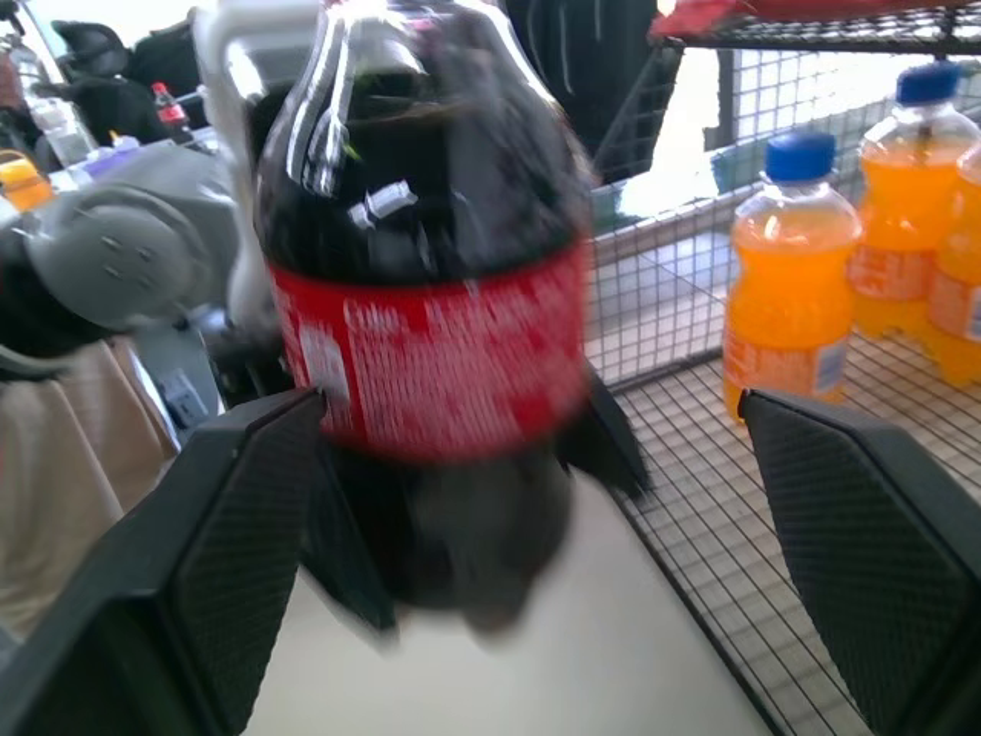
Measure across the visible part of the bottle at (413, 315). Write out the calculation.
Actual size ≈ 5.3 cm
Edge pixels: (281, 315), (583, 315)
Size in the image = 583 − 281 = 302 px
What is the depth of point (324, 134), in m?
0.101
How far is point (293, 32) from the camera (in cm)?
11.6
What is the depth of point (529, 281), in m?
0.099
